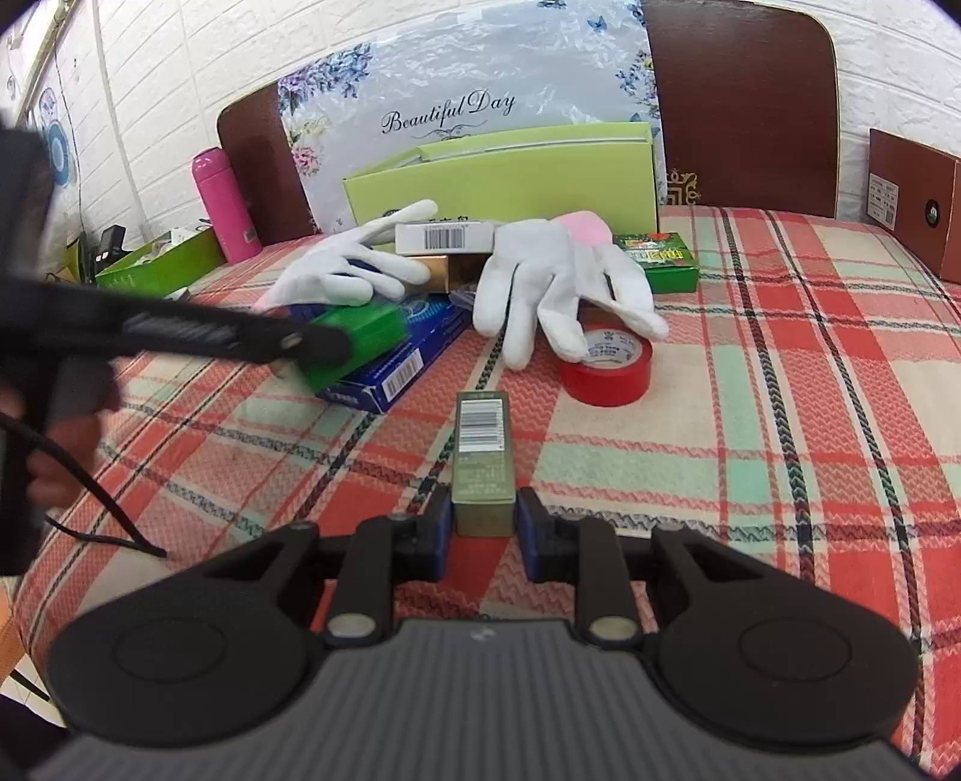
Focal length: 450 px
(1) Which of the pink bottle at pixel (215, 177) or the red tape roll would come nearer the other if slid leftward in the camera's view?
Solution: The red tape roll.
(2) In image coordinates where x increases rightward, what sign, positive or negative, does the horizontal displacement from the pink bottle at pixel (215, 177) to the red tape roll have?
Solution: Positive.
